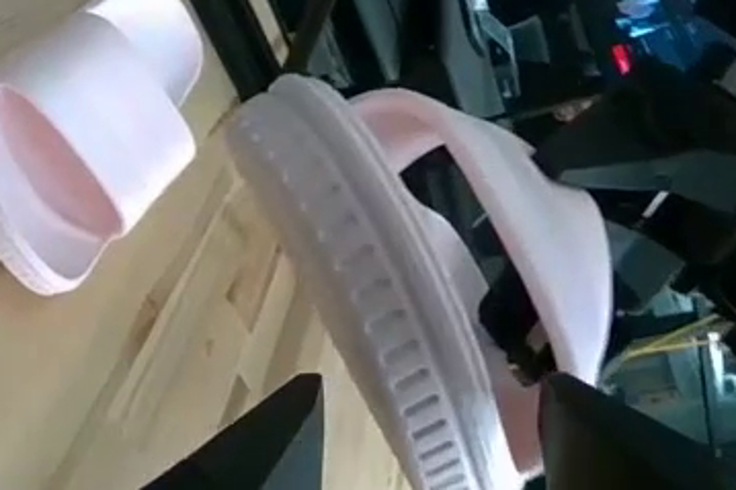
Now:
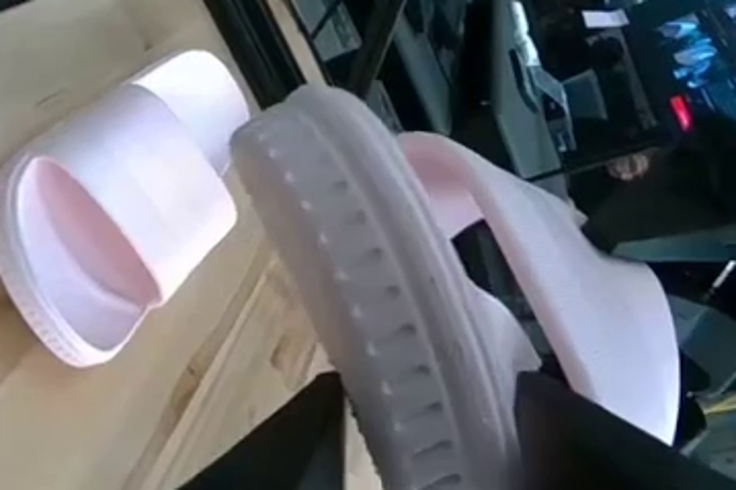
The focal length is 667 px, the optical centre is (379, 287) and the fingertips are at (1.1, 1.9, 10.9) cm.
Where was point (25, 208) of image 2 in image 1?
out of view
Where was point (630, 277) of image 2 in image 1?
[573, 203]
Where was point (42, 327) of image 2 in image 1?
[7, 254]
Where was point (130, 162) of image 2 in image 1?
[89, 92]
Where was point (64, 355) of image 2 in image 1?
[30, 283]
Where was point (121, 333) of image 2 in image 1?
[85, 262]
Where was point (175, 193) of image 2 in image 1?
[134, 124]
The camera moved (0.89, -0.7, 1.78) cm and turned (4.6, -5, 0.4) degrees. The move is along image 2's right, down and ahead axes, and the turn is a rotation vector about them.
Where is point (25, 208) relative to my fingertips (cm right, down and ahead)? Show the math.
Match in image 1: out of view, so can't triangulate
Estimated depth ≈ 29.5 cm
Right of the camera = (x − centre x) × depth / focal length = (25 − 379) × 29.5 / 667 = -15.7 cm
Down from the camera = (y − centre y) × depth / focal length = (208 − 287) × 29.5 / 667 = -3.5 cm
Offset = (right, down, depth) − fingertips = (-15.7, -3.5, 29.5) − (1.1, 1.9, 10.9) = (-16.8, -5.4, 18.6) cm
Between the fingers? no
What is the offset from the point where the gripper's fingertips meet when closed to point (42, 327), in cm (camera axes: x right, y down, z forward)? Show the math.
Match in image 1: (7, 254)
Lens distortion: small
Without the rotation = (7, 254) rotated by (-4.6, 5, -0.4) degrees = (80, 310)
Disparity in x = 80 − 42 = 38 px
Pixels from centre = 80 − 379 = -299 px
Depth = (focal length × move right − pixels from centre × move ahead) / disparity = (667 × 0.89 − (-299) × 1.78) / 38 = (593.63 − (-532.22)) / 38 = 1125.85 / 38 = 29.6 cm
Right of the camera ≈ -15.1 cm
Down from the camera ≈ 1.8 cm
Offset = (right, down, depth) − fingertips = (-15.1, 1.8, 29.6) − (1.1, 1.9, 10.9) = (-16.2, -0.1, 18.7) cm
Between the fingers? no
